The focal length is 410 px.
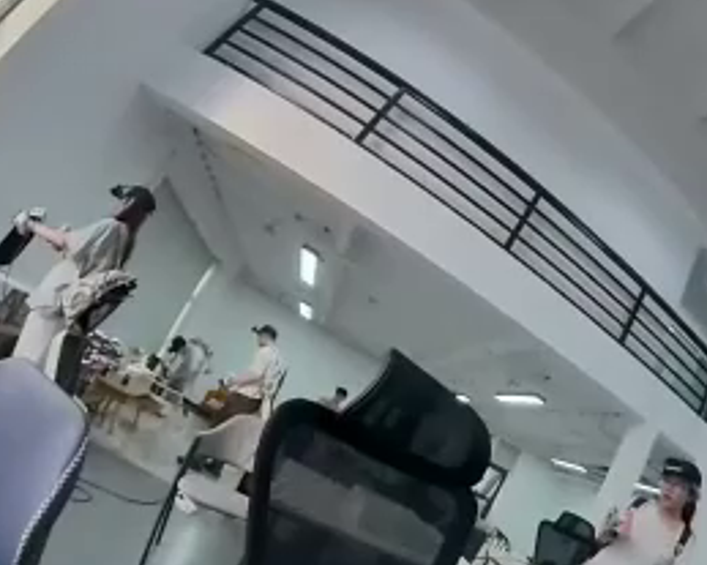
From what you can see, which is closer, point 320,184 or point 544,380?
point 320,184

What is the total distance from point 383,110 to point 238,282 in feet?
14.69

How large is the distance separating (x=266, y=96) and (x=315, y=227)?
1.52m

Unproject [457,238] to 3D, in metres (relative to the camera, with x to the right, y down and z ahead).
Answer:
(0.789, -0.362, 3.264)

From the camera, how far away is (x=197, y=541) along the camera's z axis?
2.30m

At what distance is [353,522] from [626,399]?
3.65 metres

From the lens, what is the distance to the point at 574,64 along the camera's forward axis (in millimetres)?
3997

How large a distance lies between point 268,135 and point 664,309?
13.330 ft

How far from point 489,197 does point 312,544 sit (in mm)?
3486

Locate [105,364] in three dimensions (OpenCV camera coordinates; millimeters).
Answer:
(-2718, 723, 4430)

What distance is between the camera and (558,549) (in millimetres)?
2193

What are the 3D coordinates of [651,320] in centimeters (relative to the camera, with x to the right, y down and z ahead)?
(303.9, 23.0, 359.1)

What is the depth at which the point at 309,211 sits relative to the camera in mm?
4356

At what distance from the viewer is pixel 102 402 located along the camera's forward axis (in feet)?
14.41

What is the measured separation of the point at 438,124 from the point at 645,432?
358.6 centimetres

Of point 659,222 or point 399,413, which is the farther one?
point 659,222

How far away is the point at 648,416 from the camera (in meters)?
3.16

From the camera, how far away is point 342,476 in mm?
602

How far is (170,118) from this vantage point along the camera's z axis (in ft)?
12.70

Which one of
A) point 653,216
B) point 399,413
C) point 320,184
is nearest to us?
point 399,413

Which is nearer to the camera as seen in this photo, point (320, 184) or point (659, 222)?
point (320, 184)

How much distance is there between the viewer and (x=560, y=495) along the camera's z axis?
5633 millimetres

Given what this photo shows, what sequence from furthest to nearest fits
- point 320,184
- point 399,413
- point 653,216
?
point 653,216 → point 320,184 → point 399,413
